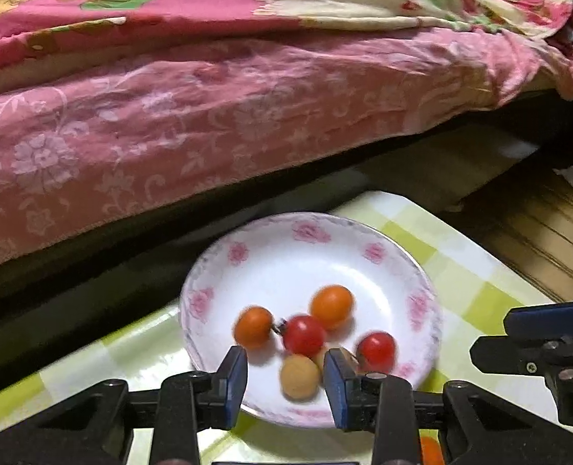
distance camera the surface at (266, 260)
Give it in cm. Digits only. 31.3
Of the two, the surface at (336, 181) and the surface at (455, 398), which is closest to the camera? surface at (455, 398)
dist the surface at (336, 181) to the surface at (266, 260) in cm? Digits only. 10.9
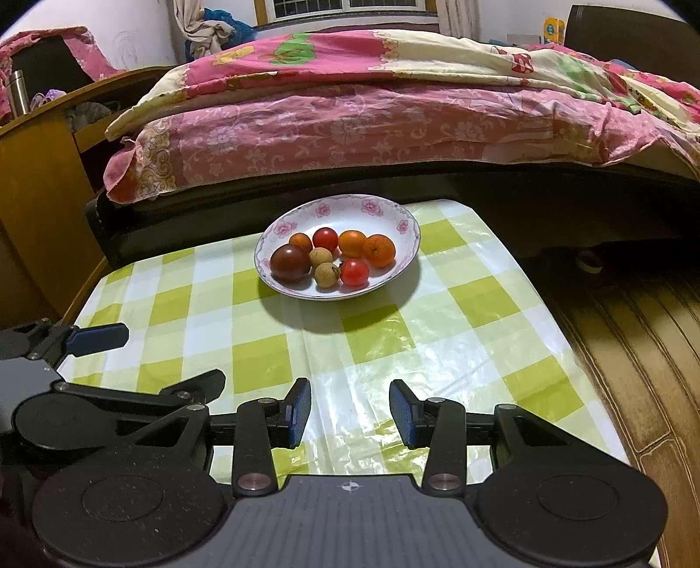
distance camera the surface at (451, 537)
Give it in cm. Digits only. 4.1
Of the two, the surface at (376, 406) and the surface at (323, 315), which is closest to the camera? surface at (376, 406)
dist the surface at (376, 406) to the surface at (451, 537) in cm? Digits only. 20.7
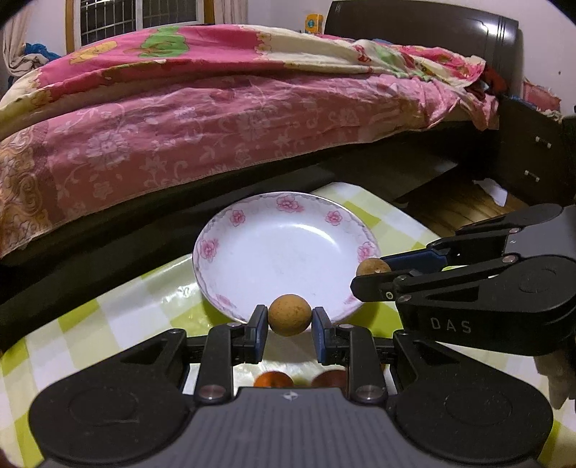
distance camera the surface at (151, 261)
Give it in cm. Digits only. 27.0
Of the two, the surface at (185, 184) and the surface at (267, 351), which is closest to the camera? surface at (267, 351)
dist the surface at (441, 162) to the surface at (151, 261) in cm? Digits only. 76.9
